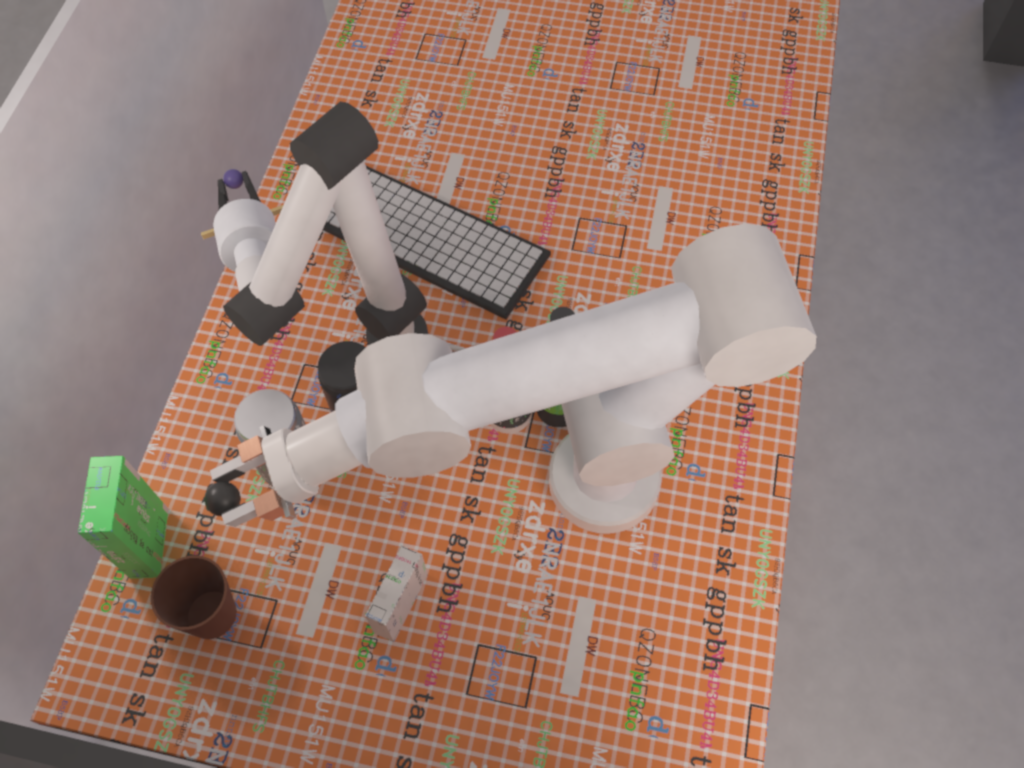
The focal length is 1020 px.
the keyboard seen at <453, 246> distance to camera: 1.49 m.
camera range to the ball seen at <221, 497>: 1.12 m.
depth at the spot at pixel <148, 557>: 1.24 m.
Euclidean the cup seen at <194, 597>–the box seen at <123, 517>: 0.15 m.
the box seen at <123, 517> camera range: 1.16 m.
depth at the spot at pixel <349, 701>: 1.20 m.
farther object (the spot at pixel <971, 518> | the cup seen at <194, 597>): The spot at pixel <971, 518>.
